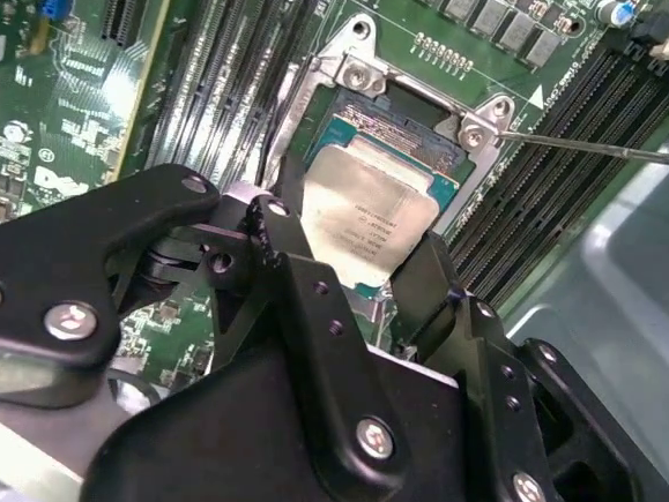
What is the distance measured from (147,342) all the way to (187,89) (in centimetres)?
12.4

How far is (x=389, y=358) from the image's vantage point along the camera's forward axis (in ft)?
0.308

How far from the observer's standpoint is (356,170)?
14.0 cm

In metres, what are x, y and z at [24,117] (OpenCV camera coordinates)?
(-0.109, -0.047, 0.157)

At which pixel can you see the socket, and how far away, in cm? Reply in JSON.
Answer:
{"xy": [403, 129], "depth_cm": 16.1}

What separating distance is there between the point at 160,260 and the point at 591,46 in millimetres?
152

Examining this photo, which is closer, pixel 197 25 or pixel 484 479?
pixel 484 479

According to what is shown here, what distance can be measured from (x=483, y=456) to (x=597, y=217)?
0.482 ft

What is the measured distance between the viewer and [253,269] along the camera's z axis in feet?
0.351

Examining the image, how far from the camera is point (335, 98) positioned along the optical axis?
156 millimetres

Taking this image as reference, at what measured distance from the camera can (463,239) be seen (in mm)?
189

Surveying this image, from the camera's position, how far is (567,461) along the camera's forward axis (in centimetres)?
9.8

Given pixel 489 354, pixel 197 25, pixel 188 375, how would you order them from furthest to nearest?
pixel 188 375, pixel 197 25, pixel 489 354

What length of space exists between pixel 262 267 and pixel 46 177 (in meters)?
0.120

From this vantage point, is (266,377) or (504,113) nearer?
(266,377)

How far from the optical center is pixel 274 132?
0.162 m

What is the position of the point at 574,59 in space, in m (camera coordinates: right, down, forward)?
(0.082, -0.065, 0.154)

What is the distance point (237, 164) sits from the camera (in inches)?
6.60
